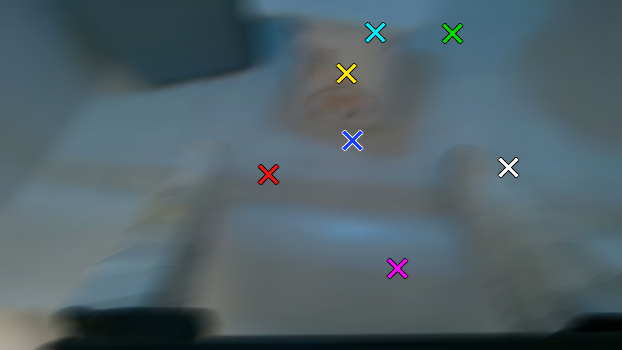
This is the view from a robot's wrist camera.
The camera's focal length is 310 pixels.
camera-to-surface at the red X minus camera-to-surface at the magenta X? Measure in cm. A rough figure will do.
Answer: 3
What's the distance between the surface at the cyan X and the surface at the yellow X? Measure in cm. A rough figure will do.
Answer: 2
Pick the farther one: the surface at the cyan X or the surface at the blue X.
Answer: surface at the blue X
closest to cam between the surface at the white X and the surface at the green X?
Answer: surface at the white X
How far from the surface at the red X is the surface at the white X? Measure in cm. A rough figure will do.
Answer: 10
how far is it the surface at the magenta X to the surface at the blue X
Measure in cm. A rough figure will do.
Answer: 7
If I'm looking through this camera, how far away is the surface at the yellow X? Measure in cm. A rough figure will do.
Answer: 13
